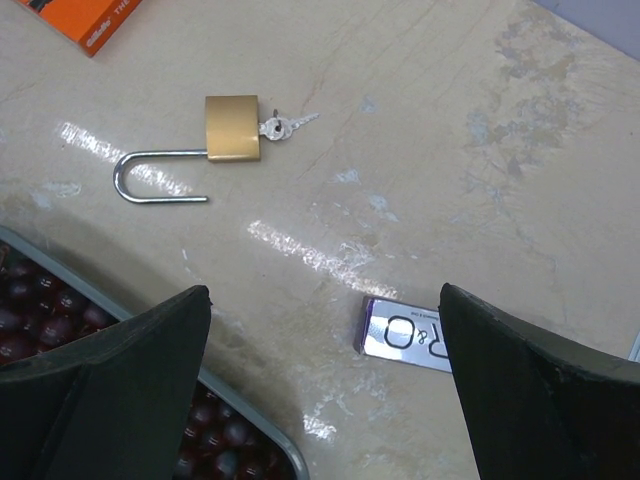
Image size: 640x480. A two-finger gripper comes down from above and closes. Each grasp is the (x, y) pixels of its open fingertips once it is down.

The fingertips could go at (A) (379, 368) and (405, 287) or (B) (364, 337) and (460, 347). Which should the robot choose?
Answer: A

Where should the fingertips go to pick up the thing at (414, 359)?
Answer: [[389, 367], [405, 289]]

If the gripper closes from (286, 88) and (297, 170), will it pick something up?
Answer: No

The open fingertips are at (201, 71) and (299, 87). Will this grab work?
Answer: No

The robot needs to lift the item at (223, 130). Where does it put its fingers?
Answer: [[242, 88], [245, 174]]

